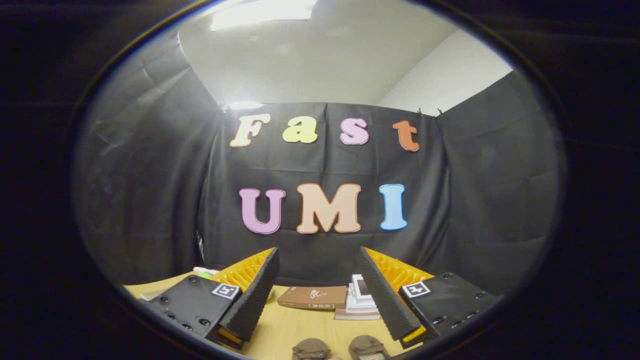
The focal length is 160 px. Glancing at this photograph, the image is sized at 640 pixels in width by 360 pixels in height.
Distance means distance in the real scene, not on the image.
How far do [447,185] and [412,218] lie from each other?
41.0 cm

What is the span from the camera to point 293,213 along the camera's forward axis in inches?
36.87

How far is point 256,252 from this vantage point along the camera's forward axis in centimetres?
87.7

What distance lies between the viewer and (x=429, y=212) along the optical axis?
854 mm

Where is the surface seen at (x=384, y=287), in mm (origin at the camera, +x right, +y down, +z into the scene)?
(38, 73, 79)

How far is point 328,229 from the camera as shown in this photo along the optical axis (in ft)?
2.944

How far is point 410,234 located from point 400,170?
471mm

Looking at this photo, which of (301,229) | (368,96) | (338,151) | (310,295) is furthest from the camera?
(368,96)

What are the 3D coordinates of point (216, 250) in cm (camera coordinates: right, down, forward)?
(-74.7, 50.7, 87.3)

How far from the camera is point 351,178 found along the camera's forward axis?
97.9 centimetres

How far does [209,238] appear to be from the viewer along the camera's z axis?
34.25 inches

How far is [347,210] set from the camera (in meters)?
0.922

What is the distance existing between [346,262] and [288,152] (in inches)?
34.36

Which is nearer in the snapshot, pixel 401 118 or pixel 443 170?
pixel 443 170

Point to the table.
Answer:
(295, 325)

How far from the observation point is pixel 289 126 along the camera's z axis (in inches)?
44.16

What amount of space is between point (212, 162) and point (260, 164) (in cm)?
42.3

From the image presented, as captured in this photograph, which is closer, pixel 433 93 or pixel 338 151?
pixel 338 151
